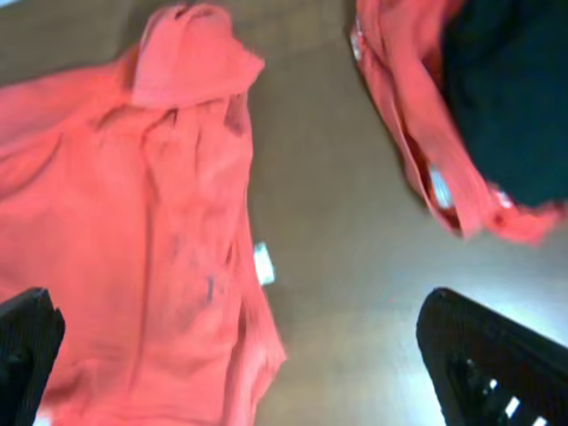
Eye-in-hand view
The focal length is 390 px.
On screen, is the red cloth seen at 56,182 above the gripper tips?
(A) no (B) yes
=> (B)
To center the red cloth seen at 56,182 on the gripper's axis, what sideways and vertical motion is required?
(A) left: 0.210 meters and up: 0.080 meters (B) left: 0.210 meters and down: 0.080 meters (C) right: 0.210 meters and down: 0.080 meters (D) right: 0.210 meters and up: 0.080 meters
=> (B)
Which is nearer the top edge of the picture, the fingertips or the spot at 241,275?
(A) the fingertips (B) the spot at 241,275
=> (B)
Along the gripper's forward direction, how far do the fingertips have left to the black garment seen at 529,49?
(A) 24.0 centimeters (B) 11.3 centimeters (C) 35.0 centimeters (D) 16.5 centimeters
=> (A)
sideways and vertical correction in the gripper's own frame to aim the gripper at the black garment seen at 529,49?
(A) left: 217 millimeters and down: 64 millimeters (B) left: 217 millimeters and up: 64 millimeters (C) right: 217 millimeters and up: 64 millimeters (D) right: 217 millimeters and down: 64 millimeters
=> (C)
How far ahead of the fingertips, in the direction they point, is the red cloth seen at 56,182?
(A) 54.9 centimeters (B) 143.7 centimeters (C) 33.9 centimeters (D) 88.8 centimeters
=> (C)
